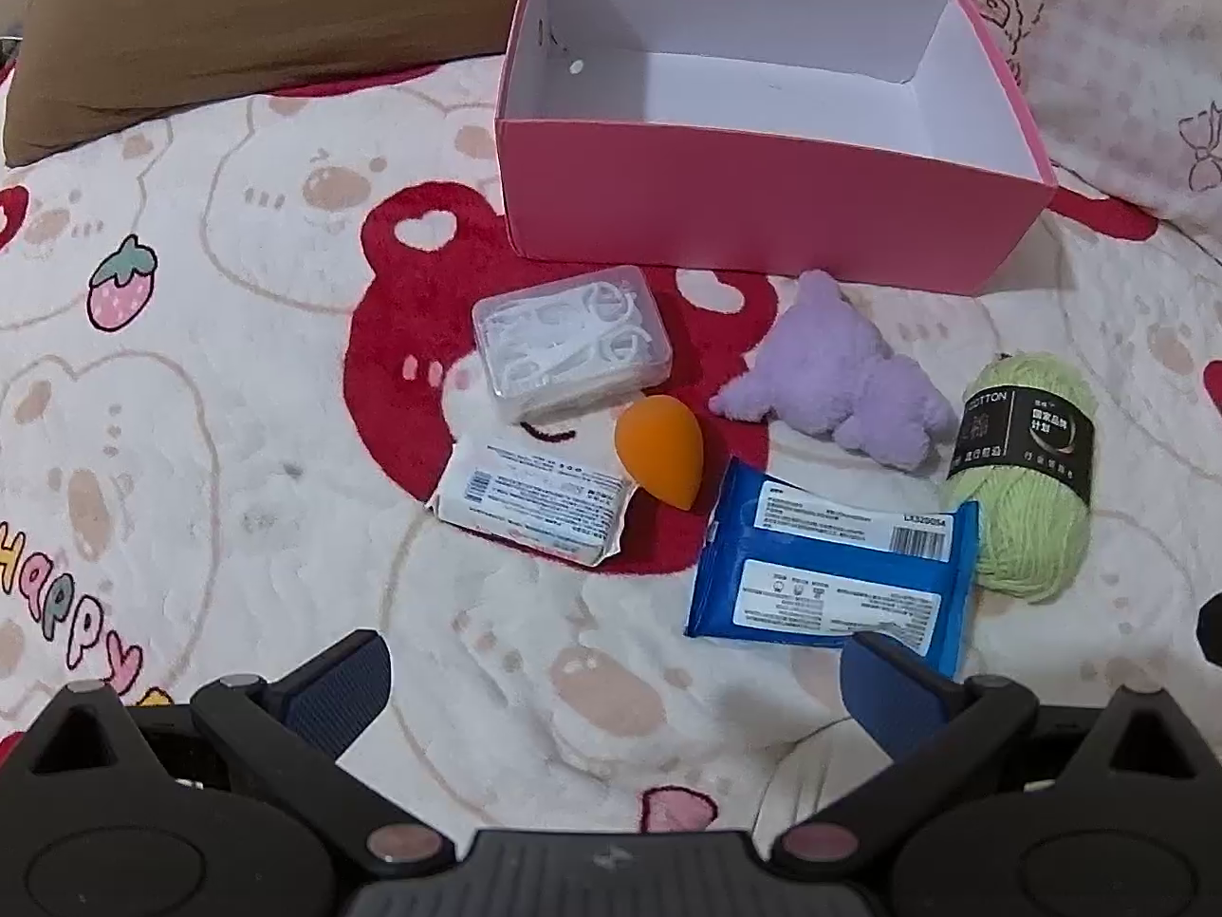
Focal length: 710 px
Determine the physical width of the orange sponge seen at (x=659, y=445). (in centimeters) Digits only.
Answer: 4.0
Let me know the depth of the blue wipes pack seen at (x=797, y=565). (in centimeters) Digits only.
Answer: 31.2
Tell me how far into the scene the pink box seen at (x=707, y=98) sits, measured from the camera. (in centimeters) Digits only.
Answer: 44.2
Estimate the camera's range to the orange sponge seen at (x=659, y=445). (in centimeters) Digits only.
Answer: 32.5
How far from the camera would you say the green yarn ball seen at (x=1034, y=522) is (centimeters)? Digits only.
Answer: 29.2
